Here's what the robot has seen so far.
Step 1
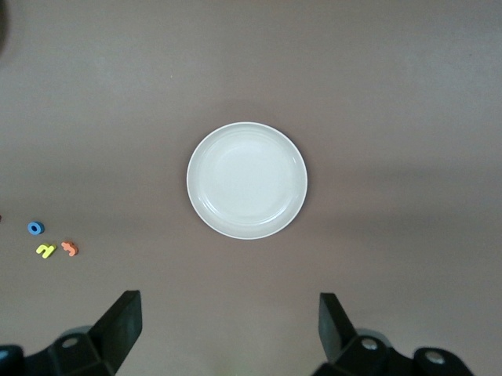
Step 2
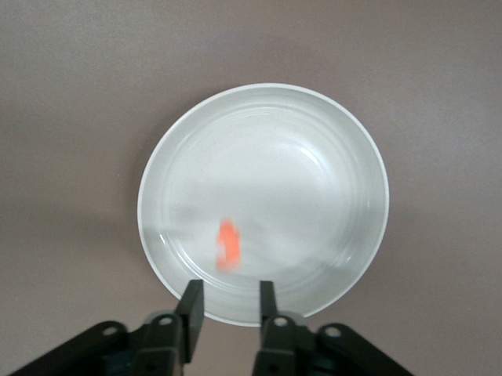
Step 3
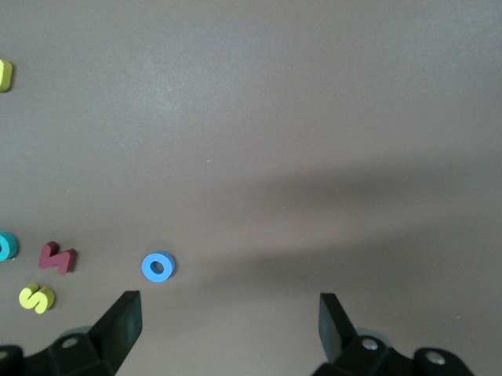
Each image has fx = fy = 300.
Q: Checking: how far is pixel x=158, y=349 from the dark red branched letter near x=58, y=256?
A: The distance is about 5 inches.
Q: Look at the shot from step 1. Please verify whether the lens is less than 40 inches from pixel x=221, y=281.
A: Yes.
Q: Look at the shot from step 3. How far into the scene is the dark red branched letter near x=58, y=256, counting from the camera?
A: The camera is 10 inches from the dark red branched letter near x=58, y=256.
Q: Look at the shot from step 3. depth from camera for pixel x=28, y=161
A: 9 inches or so.
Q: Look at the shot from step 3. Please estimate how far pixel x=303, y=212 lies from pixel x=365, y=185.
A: Estimated: 2 inches.
